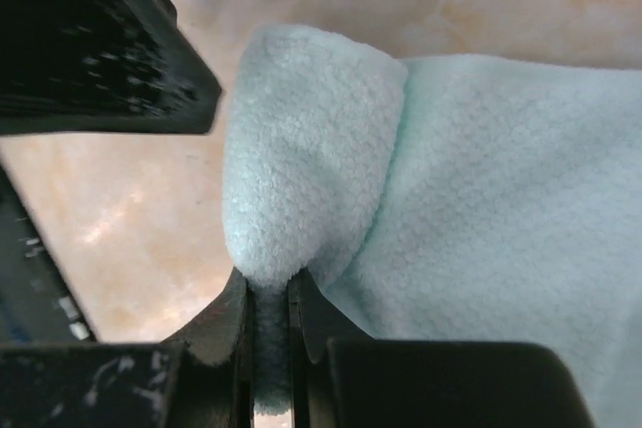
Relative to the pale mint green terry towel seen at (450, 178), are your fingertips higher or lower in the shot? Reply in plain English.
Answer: In the shot, the fingertips appear lower than the pale mint green terry towel seen at (450, 178).
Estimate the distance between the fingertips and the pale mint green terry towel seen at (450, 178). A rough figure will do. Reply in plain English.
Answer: About 3 inches from the pale mint green terry towel.
